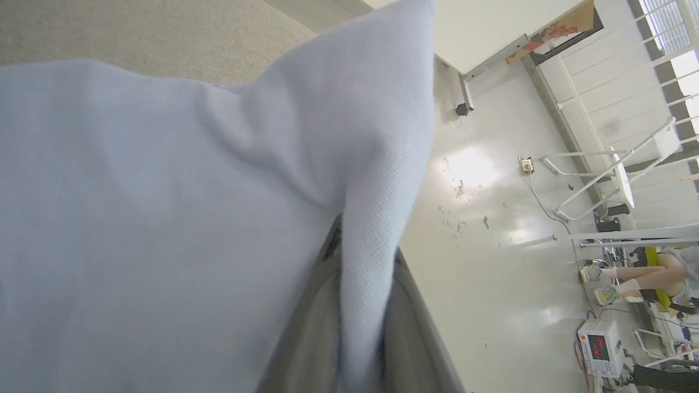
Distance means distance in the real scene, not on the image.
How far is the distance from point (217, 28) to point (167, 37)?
0.049m

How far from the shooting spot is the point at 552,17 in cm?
101.8

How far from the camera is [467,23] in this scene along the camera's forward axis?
1.039 metres

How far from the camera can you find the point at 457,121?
1329 millimetres

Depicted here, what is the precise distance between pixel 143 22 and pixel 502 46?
4.532 ft

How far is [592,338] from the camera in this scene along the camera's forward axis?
1.493m

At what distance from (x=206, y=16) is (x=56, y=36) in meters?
0.114

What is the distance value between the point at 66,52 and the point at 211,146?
0.118 m

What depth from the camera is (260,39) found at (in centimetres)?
26.7

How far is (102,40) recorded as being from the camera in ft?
0.566

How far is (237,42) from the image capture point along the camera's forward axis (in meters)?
0.247

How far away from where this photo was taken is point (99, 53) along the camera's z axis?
169 millimetres

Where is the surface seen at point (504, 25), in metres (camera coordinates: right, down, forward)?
(0.620, -0.682, 1.063)

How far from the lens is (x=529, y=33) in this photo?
1104mm

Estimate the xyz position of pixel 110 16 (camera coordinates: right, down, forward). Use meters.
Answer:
(-0.170, -0.127, 0.181)

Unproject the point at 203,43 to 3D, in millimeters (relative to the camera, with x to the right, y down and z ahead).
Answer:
(-123, -127, 222)
